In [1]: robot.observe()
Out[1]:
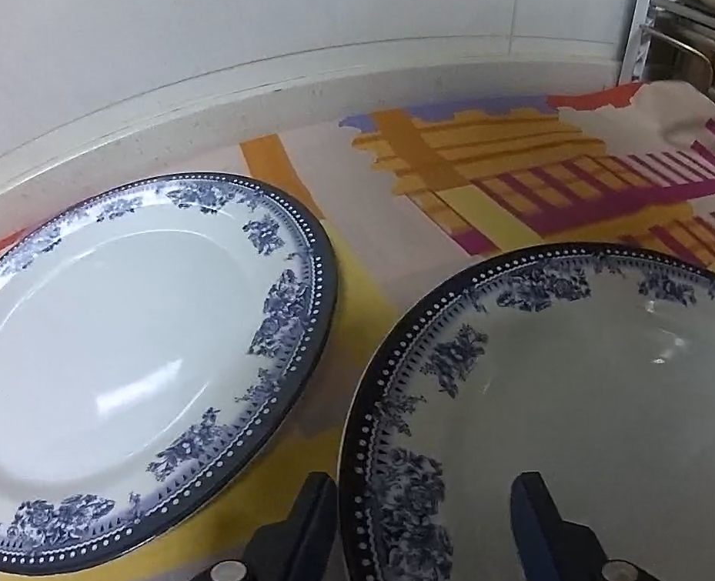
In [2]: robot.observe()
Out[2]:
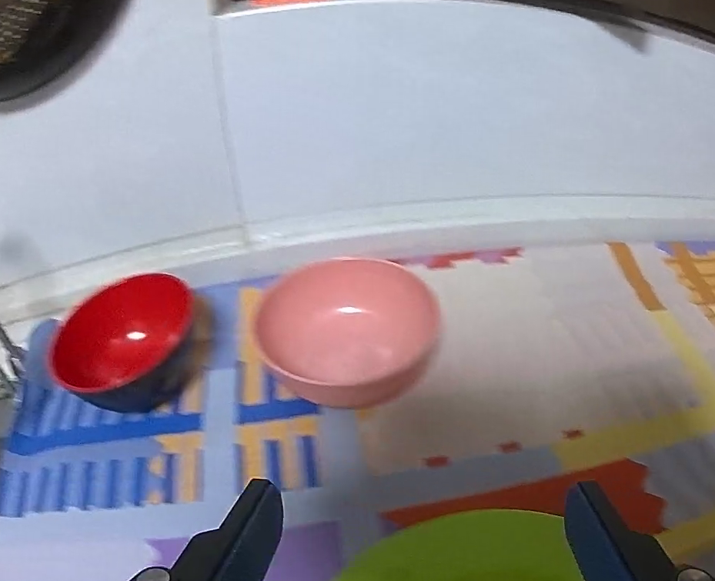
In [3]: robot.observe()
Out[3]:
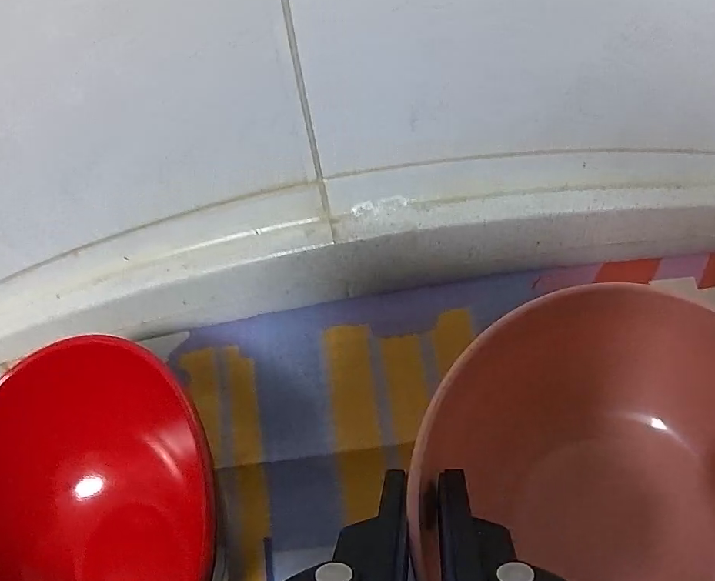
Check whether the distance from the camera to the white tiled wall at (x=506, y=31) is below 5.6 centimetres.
no

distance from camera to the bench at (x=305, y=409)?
16.5 centimetres

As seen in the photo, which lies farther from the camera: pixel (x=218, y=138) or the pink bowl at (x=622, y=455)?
pixel (x=218, y=138)

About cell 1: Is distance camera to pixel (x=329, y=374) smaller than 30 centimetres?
yes

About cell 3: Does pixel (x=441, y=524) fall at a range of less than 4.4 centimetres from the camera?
no

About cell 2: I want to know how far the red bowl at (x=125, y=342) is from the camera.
34.6 centimetres

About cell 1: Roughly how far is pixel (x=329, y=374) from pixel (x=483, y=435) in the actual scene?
5.7 centimetres

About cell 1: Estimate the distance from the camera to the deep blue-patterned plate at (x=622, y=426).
13.4 centimetres

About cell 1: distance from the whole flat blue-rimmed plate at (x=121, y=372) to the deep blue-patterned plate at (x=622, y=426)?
18.3 centimetres

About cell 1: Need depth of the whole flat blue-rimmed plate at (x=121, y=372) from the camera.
16.5 centimetres

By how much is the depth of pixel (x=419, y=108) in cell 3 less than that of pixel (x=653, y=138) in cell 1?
17.5 centimetres

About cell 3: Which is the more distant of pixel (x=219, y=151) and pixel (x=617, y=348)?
pixel (x=219, y=151)

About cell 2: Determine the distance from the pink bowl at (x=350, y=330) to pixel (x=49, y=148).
29.7 centimetres

